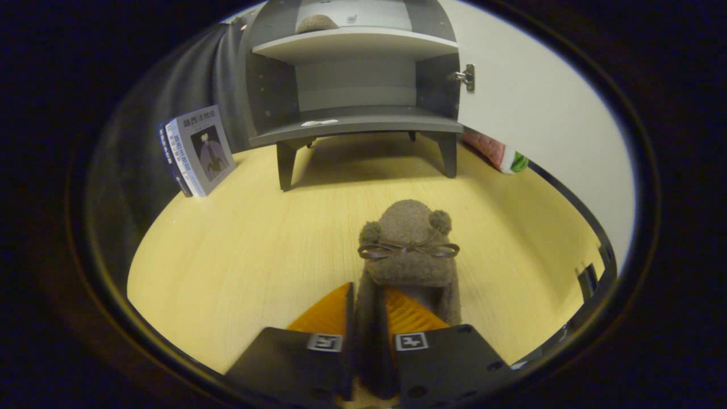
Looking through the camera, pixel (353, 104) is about 446 mm away.
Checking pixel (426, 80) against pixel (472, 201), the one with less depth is pixel (472, 201).
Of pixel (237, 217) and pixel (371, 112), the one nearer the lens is pixel (237, 217).
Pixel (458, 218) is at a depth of 257 mm.
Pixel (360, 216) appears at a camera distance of 263 mm.
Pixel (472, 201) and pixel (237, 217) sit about 412 mm from each other.
